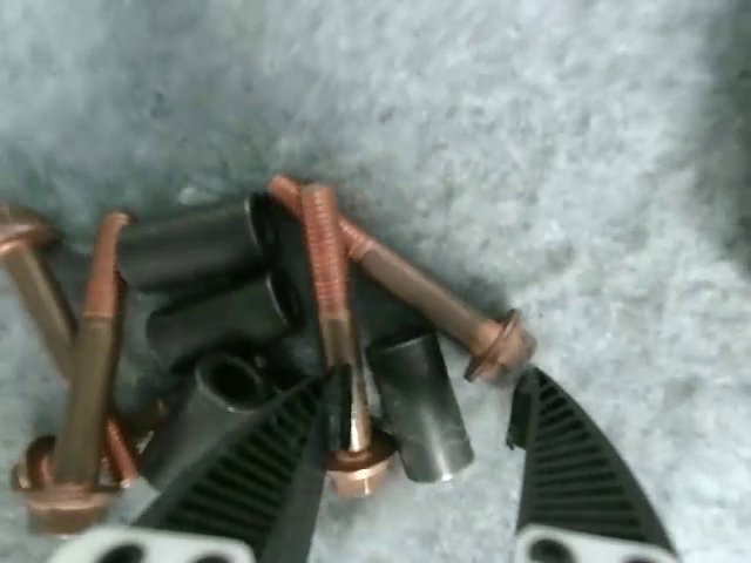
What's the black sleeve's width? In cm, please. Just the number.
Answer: 1.9
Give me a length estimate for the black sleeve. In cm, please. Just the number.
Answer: 3.6
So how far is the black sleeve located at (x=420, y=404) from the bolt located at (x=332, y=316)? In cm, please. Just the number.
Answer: 2.9
